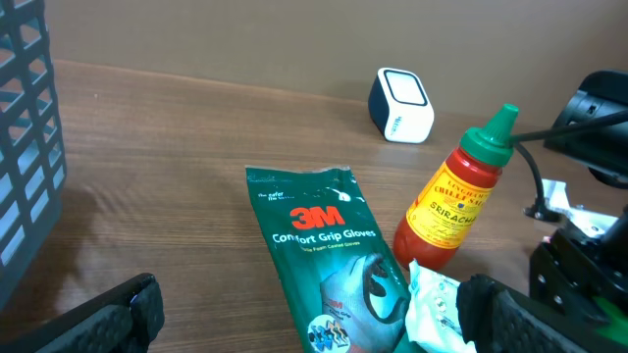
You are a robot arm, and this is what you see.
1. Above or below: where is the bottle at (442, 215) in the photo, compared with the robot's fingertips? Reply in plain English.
The bottle at (442, 215) appears above the robot's fingertips in the photo.
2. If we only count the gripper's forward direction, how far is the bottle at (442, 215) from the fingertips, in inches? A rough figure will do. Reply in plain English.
The along-axis distance from the fingertips to the bottle at (442, 215) works out to 7 in.
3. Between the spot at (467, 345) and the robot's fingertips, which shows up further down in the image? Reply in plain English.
The spot at (467, 345) is further down in the image.
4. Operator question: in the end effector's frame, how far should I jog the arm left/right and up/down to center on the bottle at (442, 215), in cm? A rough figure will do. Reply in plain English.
To center the bottle at (442, 215) on the tool axis, the gripper moves 12 cm to the right and 9 cm down.
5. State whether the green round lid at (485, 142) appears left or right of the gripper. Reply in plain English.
For alignment with the green round lid at (485, 142), the direction of travel is right.
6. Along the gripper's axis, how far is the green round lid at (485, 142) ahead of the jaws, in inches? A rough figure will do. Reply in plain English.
Ignoring sideways offset, the green round lid at (485, 142) is ahead of the fingertips along the approach axis by 7 in.
